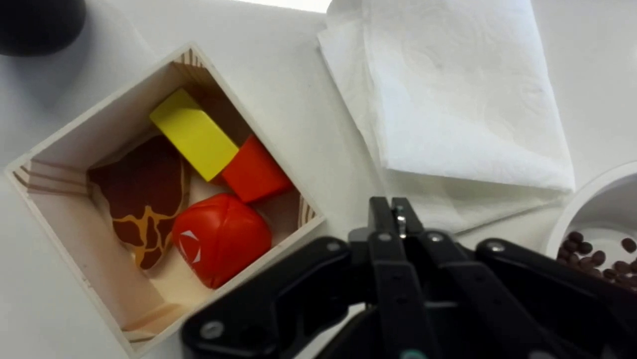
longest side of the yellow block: 6.0 centimetres.
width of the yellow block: 2.9 centimetres.
